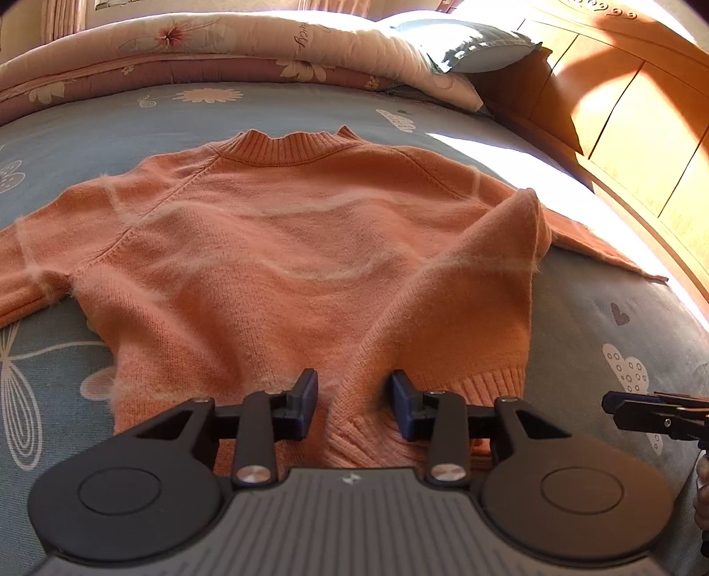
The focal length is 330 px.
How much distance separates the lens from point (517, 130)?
852 mm

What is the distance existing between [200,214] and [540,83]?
3.505 feet

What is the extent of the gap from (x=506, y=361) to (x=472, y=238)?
7.4 cm

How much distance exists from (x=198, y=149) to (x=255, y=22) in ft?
1.839

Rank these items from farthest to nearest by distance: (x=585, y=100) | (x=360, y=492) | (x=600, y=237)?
1. (x=585, y=100)
2. (x=600, y=237)
3. (x=360, y=492)

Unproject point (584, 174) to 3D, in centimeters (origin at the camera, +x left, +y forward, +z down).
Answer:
(-62.8, 67.7, -33.6)

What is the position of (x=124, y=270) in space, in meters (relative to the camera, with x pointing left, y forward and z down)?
(0.162, 0.197, -0.021)

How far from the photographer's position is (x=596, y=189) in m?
0.656

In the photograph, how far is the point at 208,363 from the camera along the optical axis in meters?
0.159

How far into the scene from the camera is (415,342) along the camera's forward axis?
0.155 meters

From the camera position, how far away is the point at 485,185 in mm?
373

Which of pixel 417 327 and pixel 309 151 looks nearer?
pixel 417 327

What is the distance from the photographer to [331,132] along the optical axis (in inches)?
18.11

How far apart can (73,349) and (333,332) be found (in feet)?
0.558

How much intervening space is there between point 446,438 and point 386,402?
0.215ft

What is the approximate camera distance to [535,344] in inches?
9.44

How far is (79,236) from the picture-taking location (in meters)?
0.205

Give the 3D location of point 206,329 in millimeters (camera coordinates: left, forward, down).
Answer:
(80, 171, 17)

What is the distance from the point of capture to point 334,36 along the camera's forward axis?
2.117ft

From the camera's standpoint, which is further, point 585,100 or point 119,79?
point 585,100

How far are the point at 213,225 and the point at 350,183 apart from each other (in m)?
0.170

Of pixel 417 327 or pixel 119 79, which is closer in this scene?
pixel 417 327

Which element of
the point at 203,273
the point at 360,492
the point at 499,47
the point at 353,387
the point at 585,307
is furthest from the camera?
the point at 499,47
